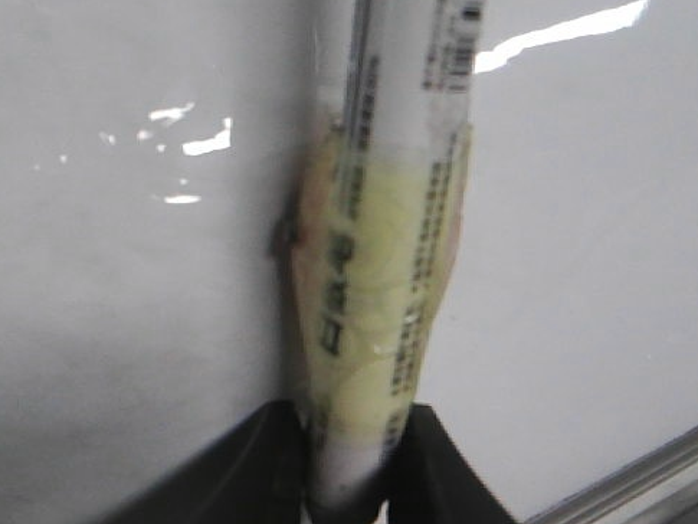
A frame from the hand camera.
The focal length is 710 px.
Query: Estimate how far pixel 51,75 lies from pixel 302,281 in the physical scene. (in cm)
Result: 4.3
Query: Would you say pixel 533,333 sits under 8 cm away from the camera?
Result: No.
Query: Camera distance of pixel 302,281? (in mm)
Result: 100
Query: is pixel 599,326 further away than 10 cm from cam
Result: Yes.
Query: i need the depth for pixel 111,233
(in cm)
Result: 10.2
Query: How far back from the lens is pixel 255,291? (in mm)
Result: 112
